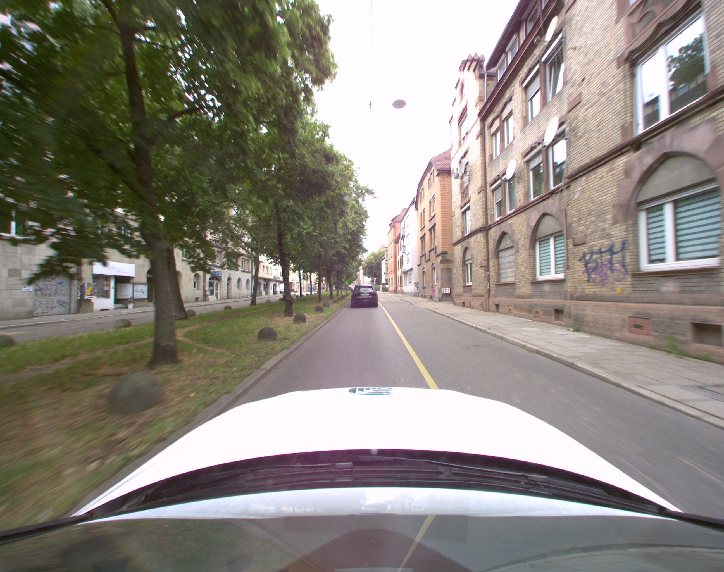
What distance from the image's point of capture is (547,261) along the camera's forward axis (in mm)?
10716

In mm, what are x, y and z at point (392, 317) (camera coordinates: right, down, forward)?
(1244, 1582, 13219)

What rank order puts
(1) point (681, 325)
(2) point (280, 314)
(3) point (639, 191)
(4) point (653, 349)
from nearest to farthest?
(1) point (681, 325)
(4) point (653, 349)
(3) point (639, 191)
(2) point (280, 314)

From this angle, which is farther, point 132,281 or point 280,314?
point 132,281

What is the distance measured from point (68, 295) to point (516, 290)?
85.3ft

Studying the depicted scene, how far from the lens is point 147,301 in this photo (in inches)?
922

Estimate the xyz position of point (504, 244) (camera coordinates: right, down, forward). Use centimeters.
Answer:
(687, -197, 1357)

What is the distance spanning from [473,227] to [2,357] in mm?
18351

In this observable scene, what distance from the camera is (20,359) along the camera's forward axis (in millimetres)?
5392

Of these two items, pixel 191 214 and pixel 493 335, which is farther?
pixel 493 335

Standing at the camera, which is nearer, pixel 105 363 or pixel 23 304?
pixel 105 363

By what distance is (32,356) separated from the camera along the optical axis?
5632mm

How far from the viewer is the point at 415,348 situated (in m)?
6.54

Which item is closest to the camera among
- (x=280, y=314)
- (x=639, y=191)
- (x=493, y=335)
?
(x=639, y=191)

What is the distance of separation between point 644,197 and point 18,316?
26511 millimetres

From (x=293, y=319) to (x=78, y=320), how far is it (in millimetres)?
13956

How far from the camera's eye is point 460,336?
8.20 metres

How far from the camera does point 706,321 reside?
511 cm

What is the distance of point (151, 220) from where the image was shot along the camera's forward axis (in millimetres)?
4529

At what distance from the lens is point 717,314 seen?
16.2 ft

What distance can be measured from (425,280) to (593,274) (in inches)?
927

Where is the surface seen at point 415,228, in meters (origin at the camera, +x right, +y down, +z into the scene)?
(6.61, -7.47, 36.87)

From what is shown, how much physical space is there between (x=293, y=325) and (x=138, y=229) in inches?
195
